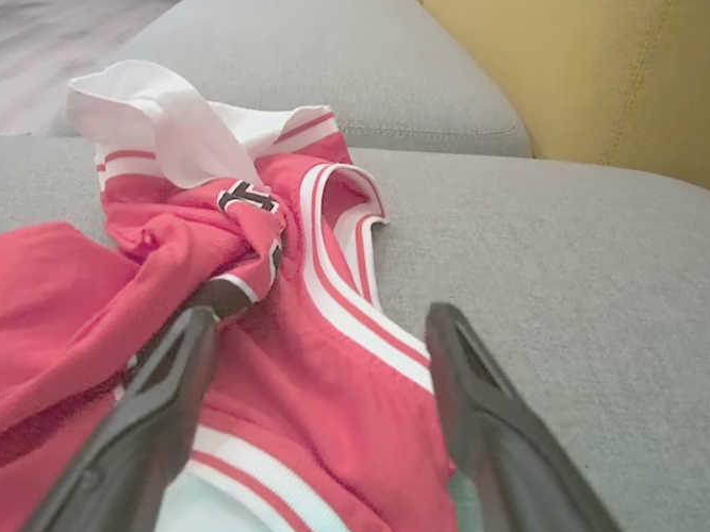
Q: How far is pixel 10,450 from me, looking through this camera, in m? Digits only.
A: 0.132
Q: pixel 391,460 vs pixel 641,346, which is further away
A: pixel 641,346
Q: Do you think pixel 610,101 or pixel 285,196 is closer to the camera?
A: pixel 285,196
